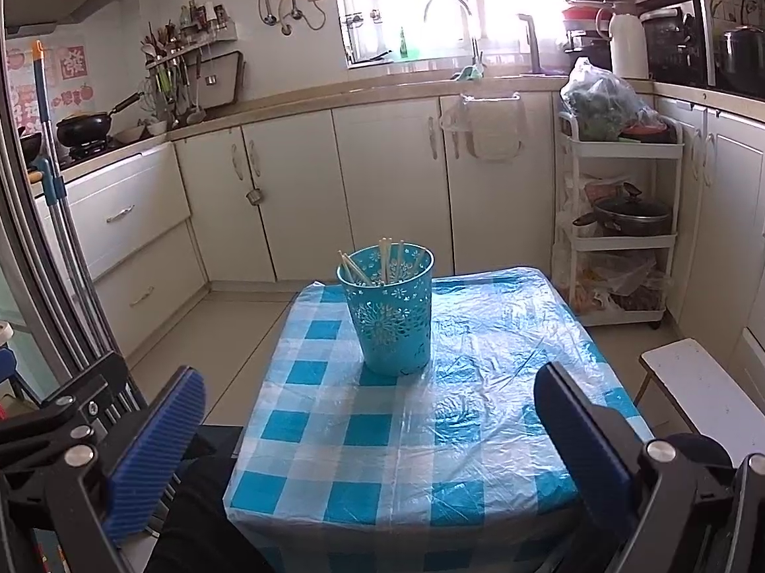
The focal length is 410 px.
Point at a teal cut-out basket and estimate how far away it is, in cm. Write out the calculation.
Pixel: (390, 316)
Opposite edges: (353, 324), (431, 299)
Apparent size = sqrt((431 - 353)**2 + (324 - 299)**2) = 82 px
Actual size ~ 10.7 cm
Distance from the camera = focal length * actual size / apparent size = 410 * 10.7 / 82 = 53.5 cm
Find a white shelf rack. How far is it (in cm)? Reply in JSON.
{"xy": [573, 149], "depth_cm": 95.3}
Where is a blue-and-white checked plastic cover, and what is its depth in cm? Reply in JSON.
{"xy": [379, 491], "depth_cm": 38.3}
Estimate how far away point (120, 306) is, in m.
1.249
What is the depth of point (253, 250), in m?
1.638
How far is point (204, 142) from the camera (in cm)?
146.6
